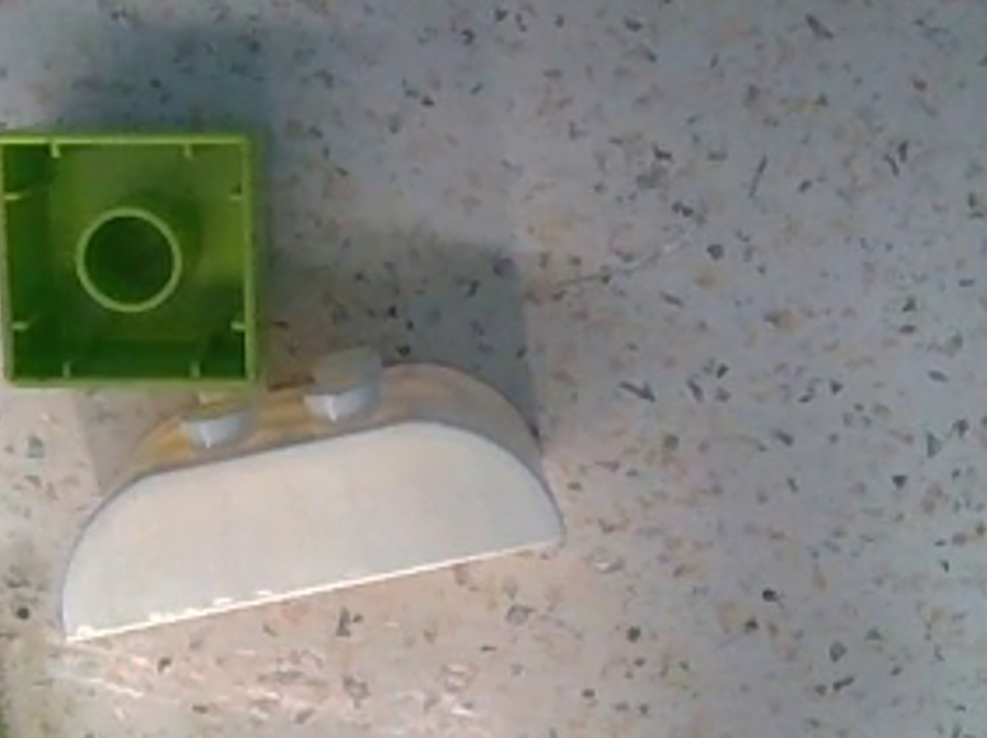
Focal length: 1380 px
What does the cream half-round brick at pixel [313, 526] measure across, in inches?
~1.1 in.
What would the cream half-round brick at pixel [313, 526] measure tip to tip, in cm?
~5.7 cm.
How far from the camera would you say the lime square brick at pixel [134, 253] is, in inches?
~6.9 in.
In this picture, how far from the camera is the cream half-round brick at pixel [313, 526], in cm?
~16.8 cm.
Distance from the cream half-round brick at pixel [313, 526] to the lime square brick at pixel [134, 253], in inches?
~1.7 in.
